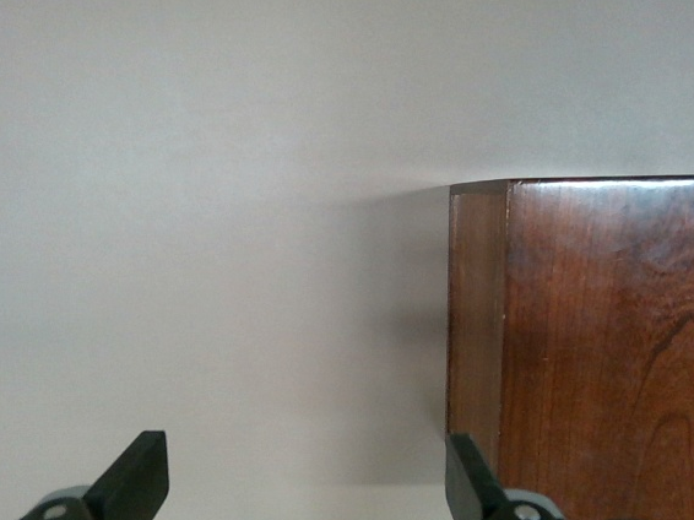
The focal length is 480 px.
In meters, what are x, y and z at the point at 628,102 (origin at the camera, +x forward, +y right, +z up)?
(0.587, 0.341, 0.191)

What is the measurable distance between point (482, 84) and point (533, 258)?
0.282 meters

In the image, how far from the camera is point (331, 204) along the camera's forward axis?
0.599 metres

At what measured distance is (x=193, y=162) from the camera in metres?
0.591

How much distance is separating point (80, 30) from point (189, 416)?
1.654 feet

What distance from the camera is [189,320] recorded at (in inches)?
24.26

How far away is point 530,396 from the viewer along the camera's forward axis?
16.16 inches

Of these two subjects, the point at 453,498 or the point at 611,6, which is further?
the point at 611,6

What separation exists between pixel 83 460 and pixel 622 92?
0.852 meters

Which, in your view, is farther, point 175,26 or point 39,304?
point 39,304

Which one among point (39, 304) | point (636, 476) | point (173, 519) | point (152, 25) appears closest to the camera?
point (636, 476)

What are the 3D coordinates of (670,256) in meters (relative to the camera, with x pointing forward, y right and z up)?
(0.397, 0.267, 0.002)

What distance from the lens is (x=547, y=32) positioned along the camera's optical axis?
1.890ft

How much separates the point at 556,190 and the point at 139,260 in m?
0.491

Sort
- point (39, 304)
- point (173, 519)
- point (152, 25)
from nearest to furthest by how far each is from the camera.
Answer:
point (152, 25), point (39, 304), point (173, 519)

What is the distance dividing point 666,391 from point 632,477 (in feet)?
0.277

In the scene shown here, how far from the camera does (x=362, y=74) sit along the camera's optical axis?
22.82 inches

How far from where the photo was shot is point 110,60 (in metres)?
0.574

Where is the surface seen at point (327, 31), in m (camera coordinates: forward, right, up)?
(0.573, -0.023, 0.272)

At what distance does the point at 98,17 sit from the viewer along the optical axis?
0.568m

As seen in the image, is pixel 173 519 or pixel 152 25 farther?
pixel 173 519

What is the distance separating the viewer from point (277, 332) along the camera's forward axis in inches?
24.39

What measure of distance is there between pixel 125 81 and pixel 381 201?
0.345 metres
